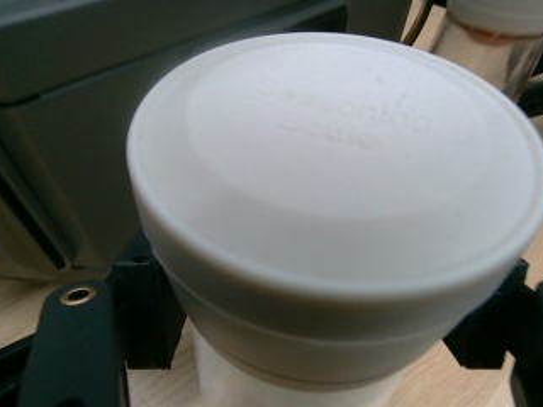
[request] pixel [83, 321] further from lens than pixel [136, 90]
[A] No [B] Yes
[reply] [A] No
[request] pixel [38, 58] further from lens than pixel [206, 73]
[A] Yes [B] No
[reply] [A] Yes
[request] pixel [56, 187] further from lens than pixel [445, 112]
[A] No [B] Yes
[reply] [B] Yes
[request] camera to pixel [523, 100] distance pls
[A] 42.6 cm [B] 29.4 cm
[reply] [B] 29.4 cm
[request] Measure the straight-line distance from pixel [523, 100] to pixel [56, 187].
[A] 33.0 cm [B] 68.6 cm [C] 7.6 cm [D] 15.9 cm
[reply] [A] 33.0 cm
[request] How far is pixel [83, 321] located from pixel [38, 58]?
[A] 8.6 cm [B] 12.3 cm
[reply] [A] 8.6 cm
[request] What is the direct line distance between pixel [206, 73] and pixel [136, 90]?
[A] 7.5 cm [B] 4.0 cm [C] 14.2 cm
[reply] [A] 7.5 cm
